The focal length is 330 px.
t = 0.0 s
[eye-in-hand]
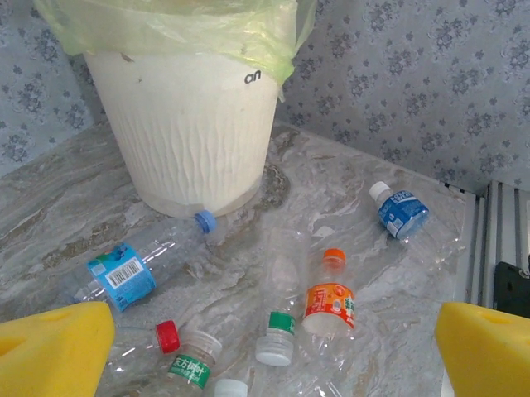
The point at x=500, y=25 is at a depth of 19.4 in.
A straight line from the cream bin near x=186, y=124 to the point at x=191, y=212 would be 6.5 in long.
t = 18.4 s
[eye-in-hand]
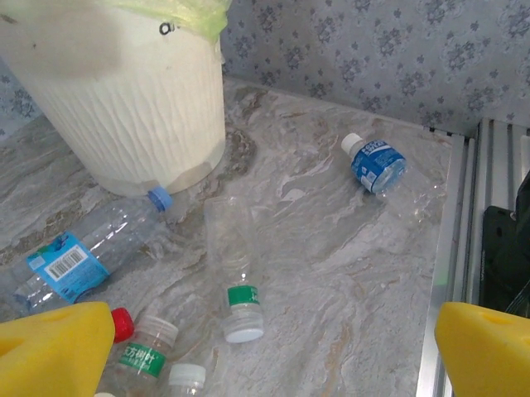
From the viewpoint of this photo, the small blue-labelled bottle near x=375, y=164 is 16.9 in away.
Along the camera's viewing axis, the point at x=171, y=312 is 14.4 in out.
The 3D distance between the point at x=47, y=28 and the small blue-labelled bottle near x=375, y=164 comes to 14.7 in.
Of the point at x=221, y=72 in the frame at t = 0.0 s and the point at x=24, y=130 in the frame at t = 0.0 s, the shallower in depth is the point at x=221, y=72 in the frame at t = 0.0 s.
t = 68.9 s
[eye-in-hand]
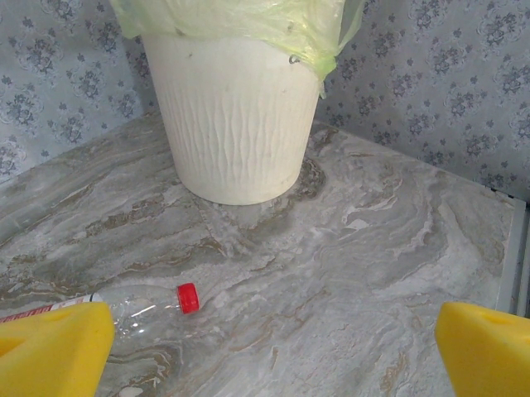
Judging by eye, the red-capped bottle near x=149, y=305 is 15.1 in from the camera.
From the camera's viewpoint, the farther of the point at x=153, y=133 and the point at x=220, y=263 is the point at x=153, y=133.
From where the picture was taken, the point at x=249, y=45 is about 12.7 in away.
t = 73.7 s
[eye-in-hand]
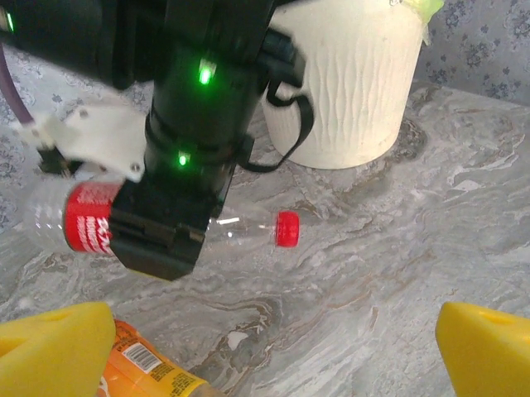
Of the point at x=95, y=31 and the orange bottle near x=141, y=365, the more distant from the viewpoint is the orange bottle near x=141, y=365.
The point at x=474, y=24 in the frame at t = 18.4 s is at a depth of 19.2 in.
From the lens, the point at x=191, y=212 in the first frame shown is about 19.1 in away.
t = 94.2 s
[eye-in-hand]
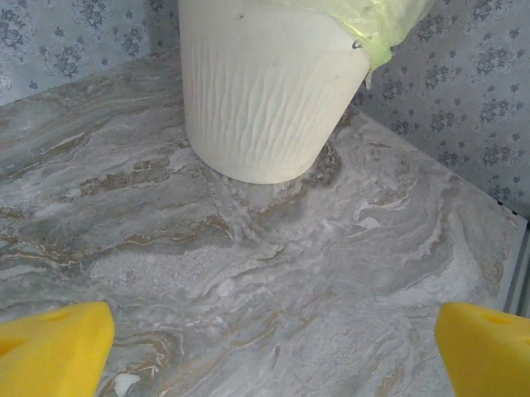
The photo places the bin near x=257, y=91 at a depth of 13.3 in.
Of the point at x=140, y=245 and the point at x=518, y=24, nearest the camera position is the point at x=140, y=245.
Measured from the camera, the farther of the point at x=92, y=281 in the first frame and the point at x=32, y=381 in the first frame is the point at x=92, y=281 in the first frame.
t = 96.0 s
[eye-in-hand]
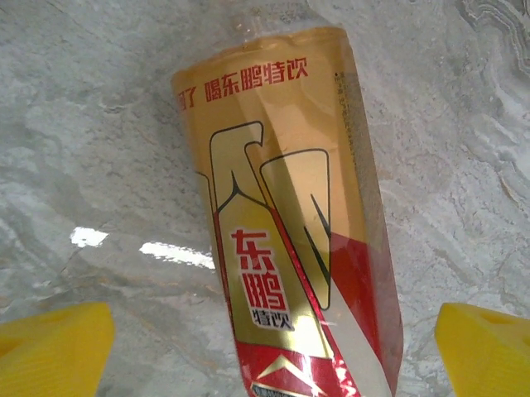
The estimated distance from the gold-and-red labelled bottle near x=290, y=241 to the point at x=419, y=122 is 4.7 in.
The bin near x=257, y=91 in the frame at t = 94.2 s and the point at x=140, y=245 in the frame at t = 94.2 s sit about 8.8 in from each other.
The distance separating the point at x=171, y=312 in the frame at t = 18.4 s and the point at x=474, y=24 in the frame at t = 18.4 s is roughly 23.3 in.
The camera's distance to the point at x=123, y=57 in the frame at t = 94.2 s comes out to 22.3 in.
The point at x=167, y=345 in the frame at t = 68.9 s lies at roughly 13.9 in from the camera.
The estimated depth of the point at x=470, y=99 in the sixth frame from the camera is 7.0 in.
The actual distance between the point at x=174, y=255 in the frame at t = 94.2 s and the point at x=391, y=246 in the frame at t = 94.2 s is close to 11.7 in.
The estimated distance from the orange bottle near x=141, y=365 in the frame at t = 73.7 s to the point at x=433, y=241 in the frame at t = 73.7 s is 13.5 in.
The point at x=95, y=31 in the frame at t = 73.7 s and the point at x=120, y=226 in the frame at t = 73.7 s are 4.6 in apart.
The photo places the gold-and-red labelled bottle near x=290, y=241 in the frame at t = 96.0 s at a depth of 3.9 in.
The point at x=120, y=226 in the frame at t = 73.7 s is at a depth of 8.3 in.
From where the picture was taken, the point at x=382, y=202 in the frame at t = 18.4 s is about 18.2 in away.
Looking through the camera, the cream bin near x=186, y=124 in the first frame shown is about 14.1 in away.
